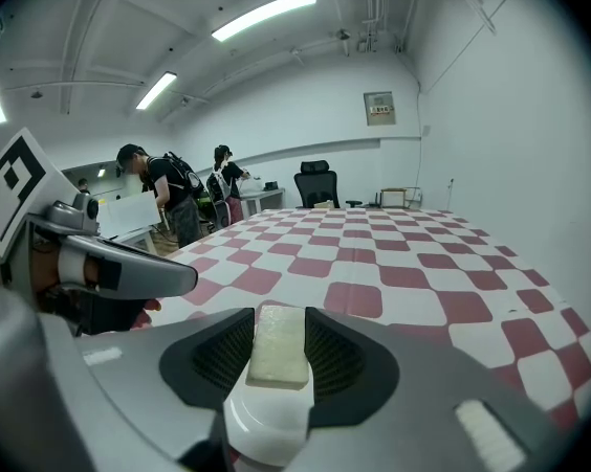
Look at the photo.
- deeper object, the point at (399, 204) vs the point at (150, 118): The point at (150, 118).
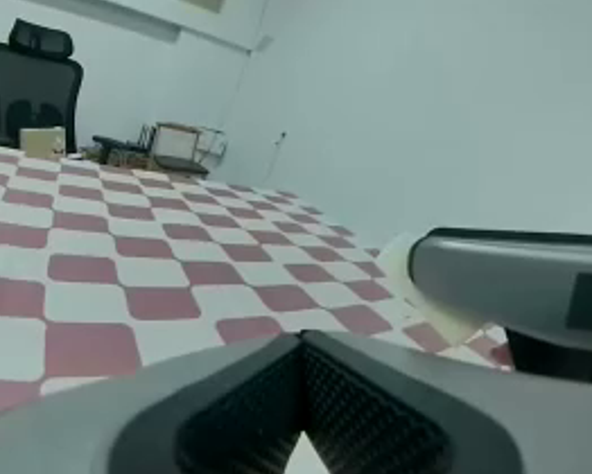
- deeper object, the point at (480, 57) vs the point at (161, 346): The point at (480, 57).
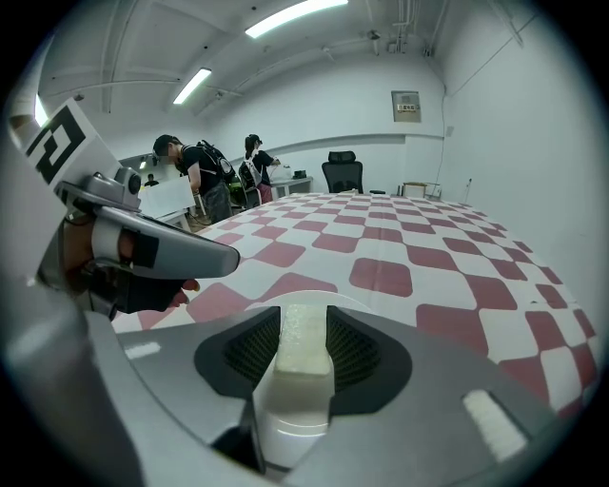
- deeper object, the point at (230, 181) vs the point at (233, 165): The point at (233, 165).
